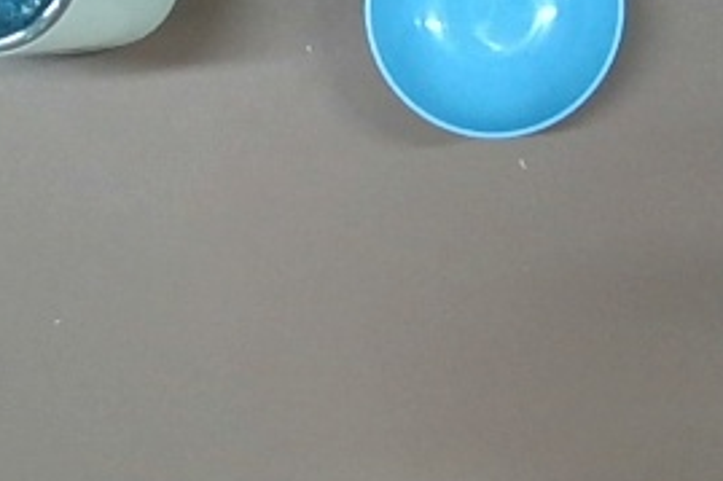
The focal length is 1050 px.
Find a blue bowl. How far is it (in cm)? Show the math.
Location: (495, 4)
Edges: (366, 8), (624, 8)
Size in the image = 624 - 366 = 258 px
Real size ~ 13.7 cm
Depth = focal length * real size / size in the image = 1050 * 13.7 / 258 = 55.8 cm
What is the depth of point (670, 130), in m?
0.603
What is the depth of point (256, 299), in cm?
62.3
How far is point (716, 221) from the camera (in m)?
0.610
